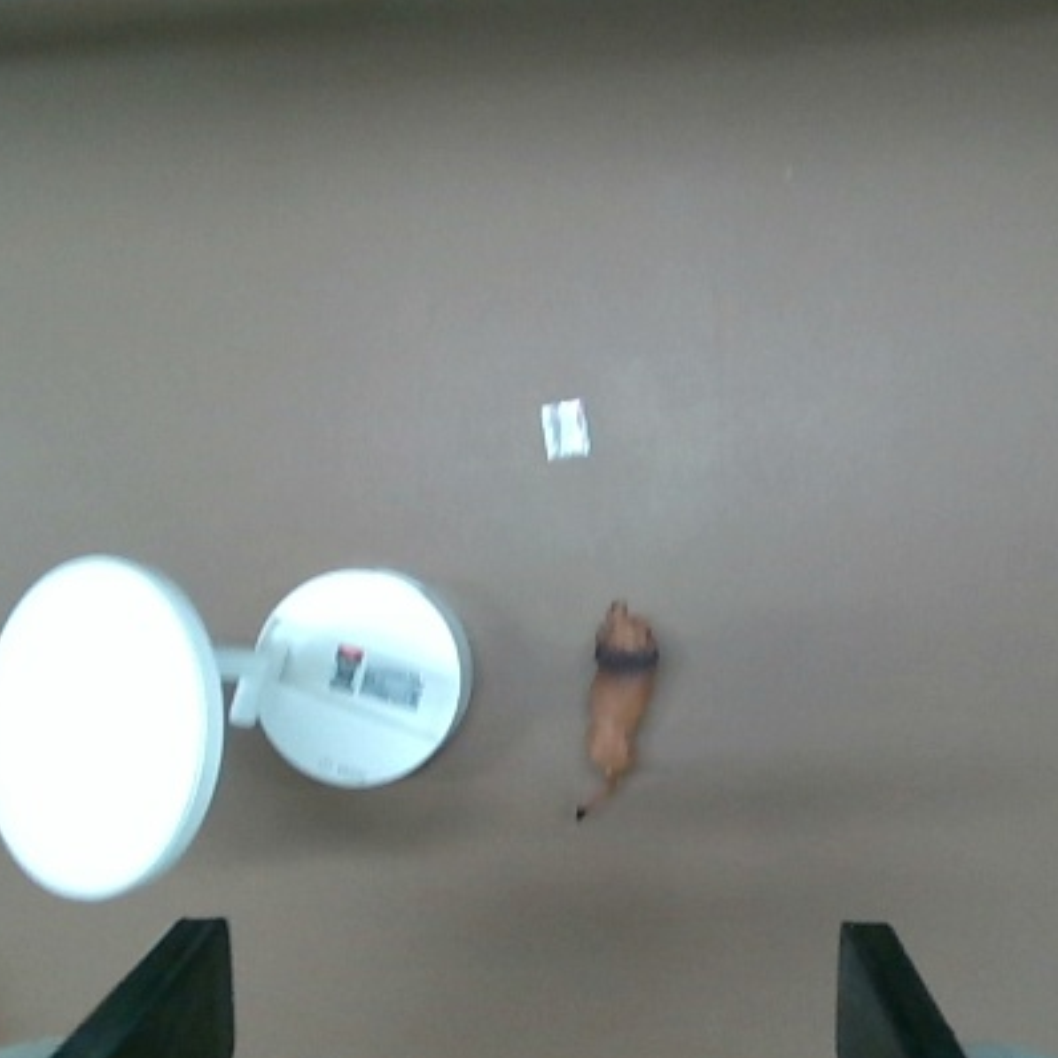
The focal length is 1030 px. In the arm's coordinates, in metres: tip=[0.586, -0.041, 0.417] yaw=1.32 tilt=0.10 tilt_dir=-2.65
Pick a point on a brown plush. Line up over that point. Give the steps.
Brown plush: at (628, 652)
Spot straight below the gripper: (633, 658)
Error right in the picture ~ -0.003 m
Error up in the picture ~ 0.002 m
Picture right, in the arm's axes = (cos(yaw), sin(yaw)) = (cos(1.32), sin(1.32)) = (0.248, 0.969)
Picture up, in the arm's axes = (-sin(yaw), cos(yaw)) = (-0.969, 0.248)
Move = error right * picture right + error up * picture up = -0.003 * (0.248, 0.969) + 0.002 * (-0.969, 0.248) = (-0.003, -0.002) m
Goal = tip + move = (0.586, -0.041) + (-0.003, -0.002) = (0.583, -0.043) m
Distance to move = sqrt((-0.003)**2 + (-0.002)**2) = 0.004 m
Already lined up (within 0.02 m)? 0.004 < 0.02, so yes
